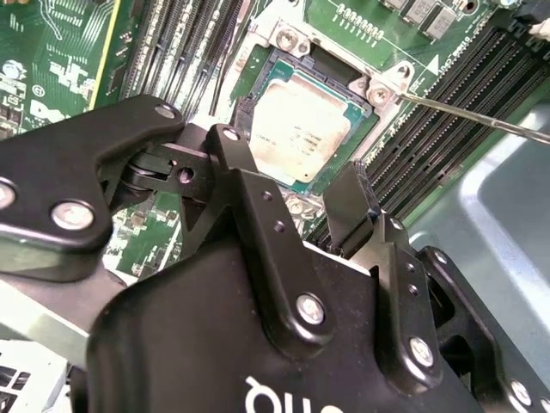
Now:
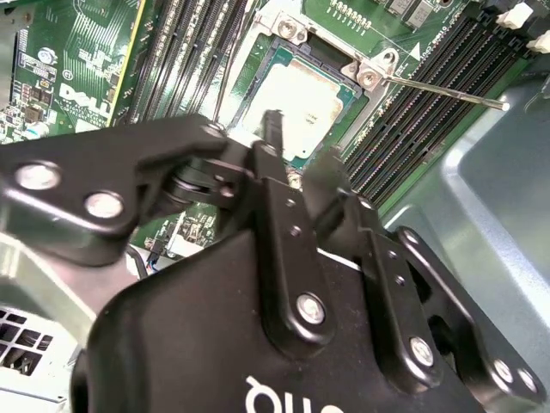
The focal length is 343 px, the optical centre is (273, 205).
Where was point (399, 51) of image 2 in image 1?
[414, 64]
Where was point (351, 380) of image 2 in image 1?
on the gripper
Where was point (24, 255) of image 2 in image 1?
out of view
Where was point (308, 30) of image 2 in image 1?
[312, 41]
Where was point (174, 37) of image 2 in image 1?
[157, 49]
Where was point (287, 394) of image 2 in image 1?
on the gripper
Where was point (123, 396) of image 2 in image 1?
on the gripper
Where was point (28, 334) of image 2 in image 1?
[3, 370]
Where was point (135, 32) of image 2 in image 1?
[108, 45]
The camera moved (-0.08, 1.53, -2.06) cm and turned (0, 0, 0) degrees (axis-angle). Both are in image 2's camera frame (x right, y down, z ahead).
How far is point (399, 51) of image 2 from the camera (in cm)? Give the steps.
Match in image 1: (414, 64)
Lens distortion: small
With the camera's turn undone = (414, 64) rotated by (0, 0, 0) degrees = (414, 64)
Disparity in x = 414 - 399 = 15 px
Pixels from centre = 414 - 273 = 141 px
Depth = (focal length * move right - pixels from centre * move ahead) / disparity = (343 * (-0.08) - 141 * (-2.06)) / 15 = (-27.44 - (-290.46)) / 15 = 263.02 / 15 = 17.5 cm
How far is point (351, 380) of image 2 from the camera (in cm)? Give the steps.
Match in image 1: it moves with the camera, so can't triangulate
Estimated depth: about 6.6 cm
